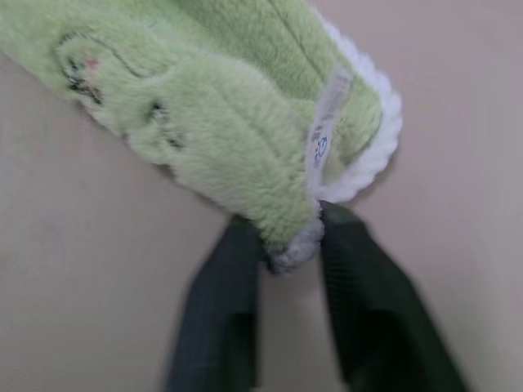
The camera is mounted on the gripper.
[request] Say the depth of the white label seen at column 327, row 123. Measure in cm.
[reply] 9.3 cm.
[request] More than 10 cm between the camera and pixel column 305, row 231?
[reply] no
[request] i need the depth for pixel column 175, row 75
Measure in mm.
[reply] About 82 mm from the camera.
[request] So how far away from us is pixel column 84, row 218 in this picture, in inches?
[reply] Somewhere near 3.9 in.
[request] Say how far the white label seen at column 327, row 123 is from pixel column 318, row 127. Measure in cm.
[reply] 0.5 cm
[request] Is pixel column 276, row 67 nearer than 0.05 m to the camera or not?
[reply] no
